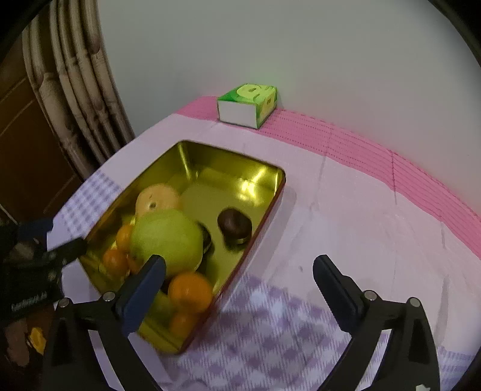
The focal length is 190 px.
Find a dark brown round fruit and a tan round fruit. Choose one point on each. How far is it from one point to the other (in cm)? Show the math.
Dark brown round fruit: at (234, 224), depth ≈ 19.9 cm
Tan round fruit: at (157, 197), depth ≈ 20.2 cm
Difference in the image plane ≈ 9.5 cm
Depth difference = 20.2 - 19.9 = 0.3 cm
Total distance = √(difference in the image plane² + depth difference²) = √(9.5² + 0.3²) = 9.5 cm
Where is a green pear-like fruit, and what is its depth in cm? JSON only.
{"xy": [167, 234], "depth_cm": 13.9}
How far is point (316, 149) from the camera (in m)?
0.319
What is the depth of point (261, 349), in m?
0.142
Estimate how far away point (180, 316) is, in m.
0.136
